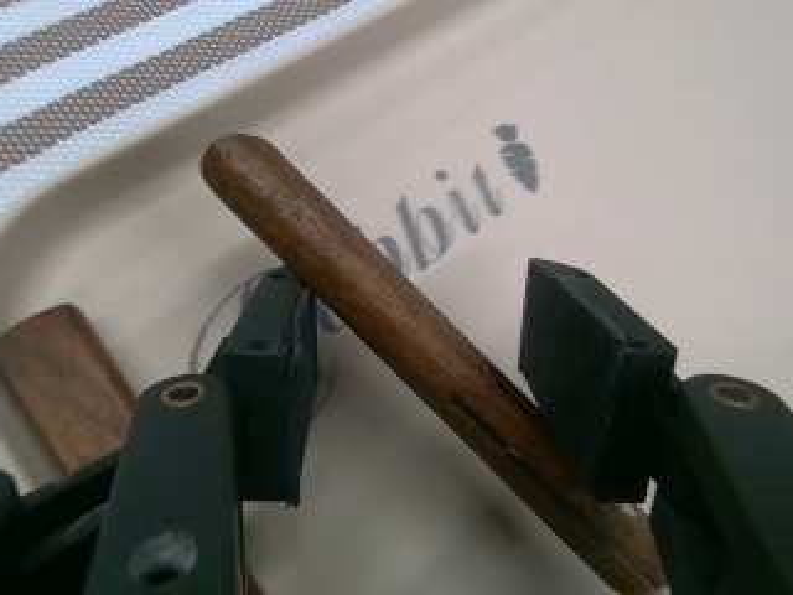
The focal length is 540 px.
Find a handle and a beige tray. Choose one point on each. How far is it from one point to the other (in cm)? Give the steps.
Handle: pixel (268, 194), depth ≈ 8.4 cm
Beige tray: pixel (707, 197), depth ≈ 13.9 cm
Offset across the image ≈ 10.4 cm
Depth offset = 13.9 - 8.4 = 5.5 cm
Distance = √(offset across the image² + depth offset²) = √(10.4² + 5.5²) = 11.8 cm
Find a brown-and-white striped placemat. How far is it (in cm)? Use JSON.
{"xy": [18, 80], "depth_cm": 13.2}
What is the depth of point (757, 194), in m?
0.141
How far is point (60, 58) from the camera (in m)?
0.136
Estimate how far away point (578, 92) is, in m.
0.146
